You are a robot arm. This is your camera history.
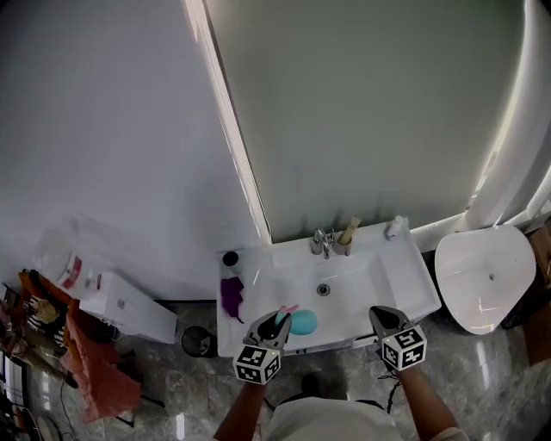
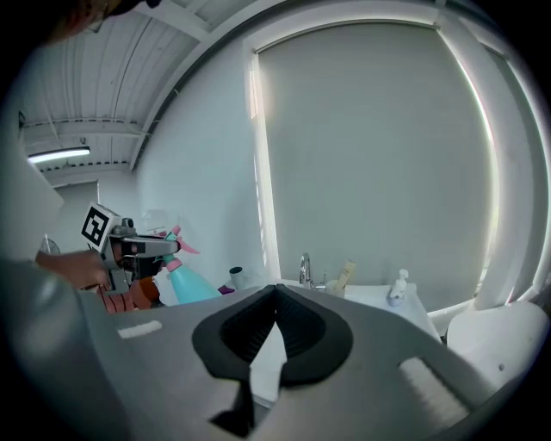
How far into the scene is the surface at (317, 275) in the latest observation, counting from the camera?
28.1 in.
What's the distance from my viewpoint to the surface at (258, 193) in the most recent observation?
26.9 in.
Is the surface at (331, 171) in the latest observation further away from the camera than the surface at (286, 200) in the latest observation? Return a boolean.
False
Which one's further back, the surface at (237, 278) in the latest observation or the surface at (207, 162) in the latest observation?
The surface at (207, 162) in the latest observation.
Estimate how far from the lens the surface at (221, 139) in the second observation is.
28.1 in.
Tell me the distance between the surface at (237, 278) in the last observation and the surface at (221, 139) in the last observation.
33.2 in.
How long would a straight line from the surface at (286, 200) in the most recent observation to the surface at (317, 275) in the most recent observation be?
18.5 in.
